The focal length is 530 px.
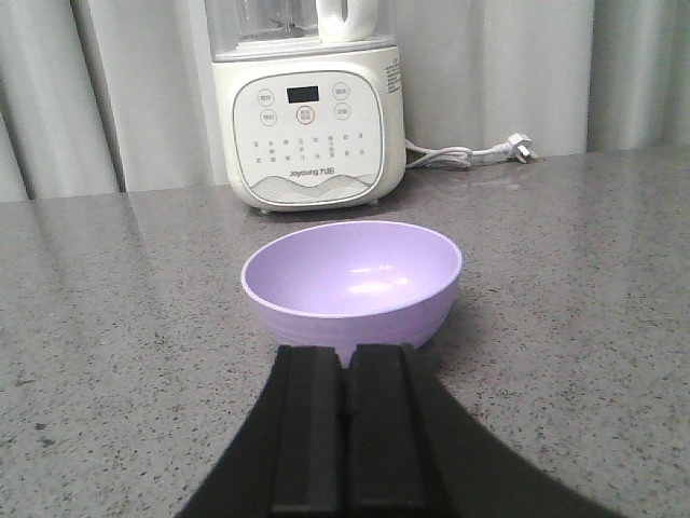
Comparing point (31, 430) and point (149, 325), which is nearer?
point (31, 430)

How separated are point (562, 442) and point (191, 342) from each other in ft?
0.78

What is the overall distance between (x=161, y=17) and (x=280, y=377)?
69.8cm

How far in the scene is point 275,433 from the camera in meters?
0.08

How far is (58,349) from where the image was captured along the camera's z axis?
377mm

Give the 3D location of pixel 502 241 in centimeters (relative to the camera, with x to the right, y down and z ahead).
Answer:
(14.1, 0.0, 47.6)

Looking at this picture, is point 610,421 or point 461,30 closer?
point 610,421

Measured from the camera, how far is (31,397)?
32.6 centimetres

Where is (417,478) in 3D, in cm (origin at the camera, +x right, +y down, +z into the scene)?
(1.0, 3.2, 7.3)

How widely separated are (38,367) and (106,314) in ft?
0.23

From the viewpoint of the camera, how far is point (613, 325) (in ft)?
1.11

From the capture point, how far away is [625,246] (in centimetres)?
44.4

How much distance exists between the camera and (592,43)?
67.5cm

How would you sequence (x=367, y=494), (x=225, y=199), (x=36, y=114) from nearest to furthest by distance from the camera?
(x=367, y=494), (x=225, y=199), (x=36, y=114)

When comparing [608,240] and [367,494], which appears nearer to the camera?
[367,494]

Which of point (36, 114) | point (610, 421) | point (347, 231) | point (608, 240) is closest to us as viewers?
point (610, 421)

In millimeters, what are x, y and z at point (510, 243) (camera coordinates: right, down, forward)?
(146, 2, 470)

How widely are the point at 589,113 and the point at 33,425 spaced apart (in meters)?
0.71

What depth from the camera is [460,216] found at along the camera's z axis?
0.54 meters

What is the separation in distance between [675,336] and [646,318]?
0.02m

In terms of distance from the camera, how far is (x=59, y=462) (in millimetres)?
273

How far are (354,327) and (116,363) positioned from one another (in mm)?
179

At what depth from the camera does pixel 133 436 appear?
0.29 m
